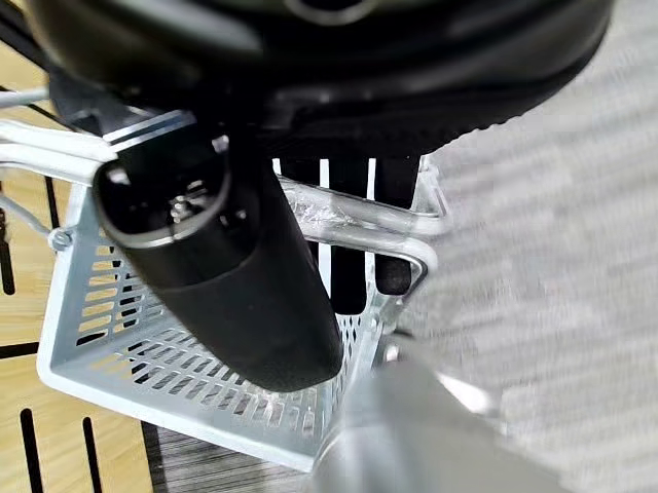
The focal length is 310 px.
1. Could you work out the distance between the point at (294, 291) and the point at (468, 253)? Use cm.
60.2
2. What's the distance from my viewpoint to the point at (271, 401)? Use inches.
11.6
